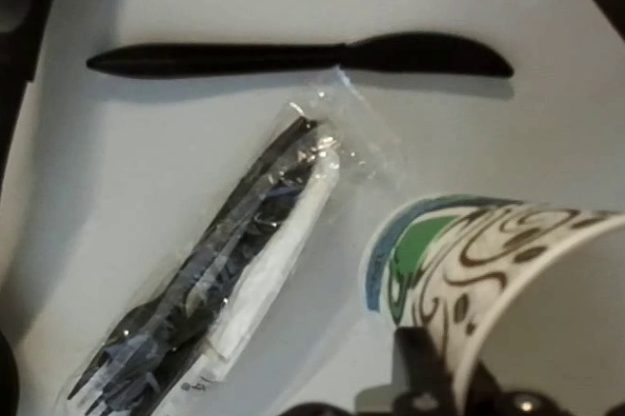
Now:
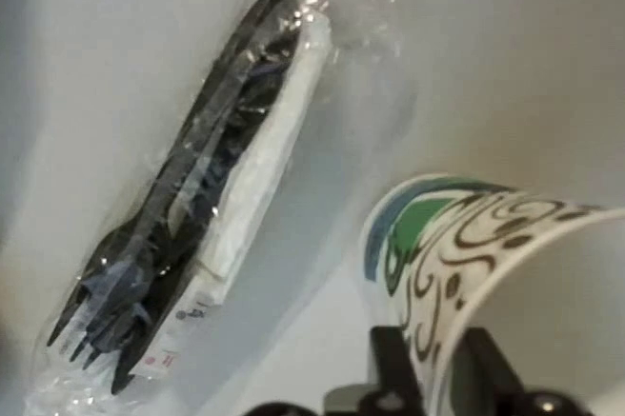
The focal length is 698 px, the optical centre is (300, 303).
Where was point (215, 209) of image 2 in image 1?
[226, 300]
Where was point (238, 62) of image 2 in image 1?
[260, 182]
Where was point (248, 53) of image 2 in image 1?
[269, 176]
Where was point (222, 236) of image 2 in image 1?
[229, 323]
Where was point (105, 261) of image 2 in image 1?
[127, 333]
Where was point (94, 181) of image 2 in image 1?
[128, 263]
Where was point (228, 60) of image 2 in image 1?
[252, 179]
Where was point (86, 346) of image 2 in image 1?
[100, 404]
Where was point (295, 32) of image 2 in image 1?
[310, 164]
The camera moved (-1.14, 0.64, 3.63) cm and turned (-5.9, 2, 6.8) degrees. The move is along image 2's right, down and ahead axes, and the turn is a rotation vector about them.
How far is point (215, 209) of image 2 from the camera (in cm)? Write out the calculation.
Match in image 1: (226, 300)
Lens distortion: small
Corrected for the turn = (226, 300) rotated by (5.9, -2, -6.8) degrees = (197, 238)
Disparity in y = 238 - 209 = 29 px
Pixels from centre = 238 - 303 = -65 px
Depth = (focal length * move down - pixels from centre * move ahead) / disparity = (698 * 0.64 - (-65) * 3.63) / 29 = (446.72 - (-235.95)) / 29 = 682.67 / 29 = 23.5 cm
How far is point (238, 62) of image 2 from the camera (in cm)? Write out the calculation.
Match in image 1: (260, 182)
Lens distortion: small
Corrected for the turn = (260, 182) rotated by (5.9, -2, -6.8) degrees = (216, 113)
Disparity in y = 113 - 62 = 51 px
Pixels from centre = 113 - 303 = -190 px
Depth = (focal length * move down - pixels from centre * move ahead) / disparity = (698 * 0.64 - (-190) * 3.63) / 51 = (446.72 - (-689.7)) / 51 = 1136.42 / 51 = 22.3 cm
